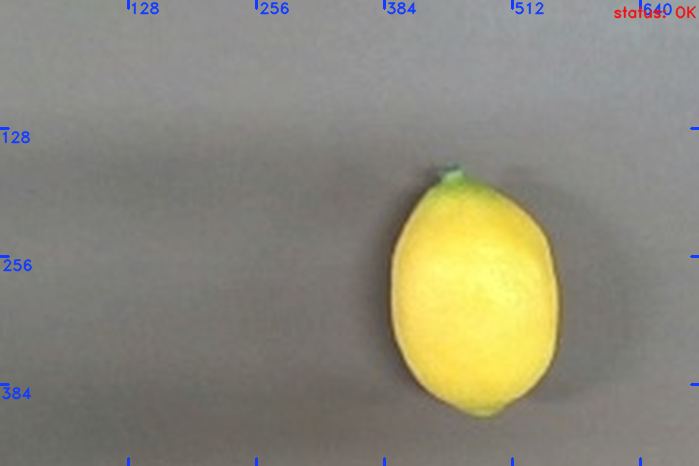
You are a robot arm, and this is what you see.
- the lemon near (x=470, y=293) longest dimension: 0.084 m
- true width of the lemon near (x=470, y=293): 0.059 m
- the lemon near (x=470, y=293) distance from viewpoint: 0.422 m
